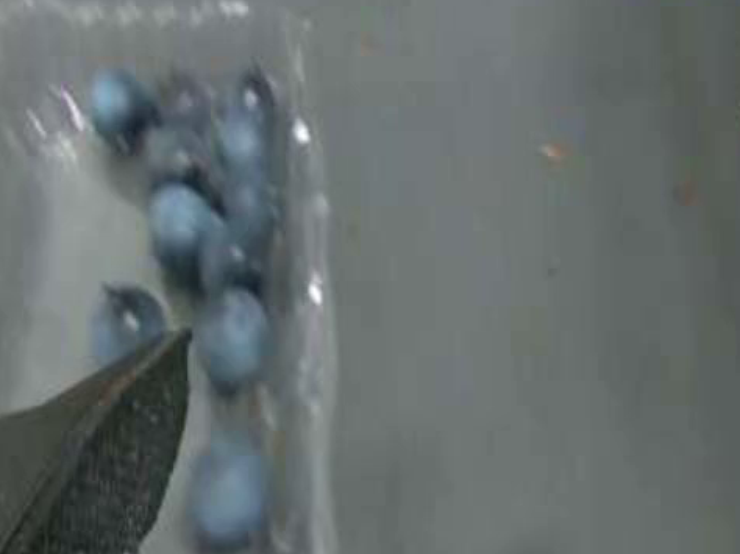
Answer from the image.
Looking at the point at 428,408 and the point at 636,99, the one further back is the point at 636,99.
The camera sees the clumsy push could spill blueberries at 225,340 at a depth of 20 cm.
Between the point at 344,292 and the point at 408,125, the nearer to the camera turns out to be the point at 344,292.
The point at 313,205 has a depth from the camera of 25 cm.
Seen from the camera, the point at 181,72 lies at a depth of 29 cm.
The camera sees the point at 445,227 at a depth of 25 cm.
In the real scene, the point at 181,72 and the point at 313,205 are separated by 8 cm, point to point.
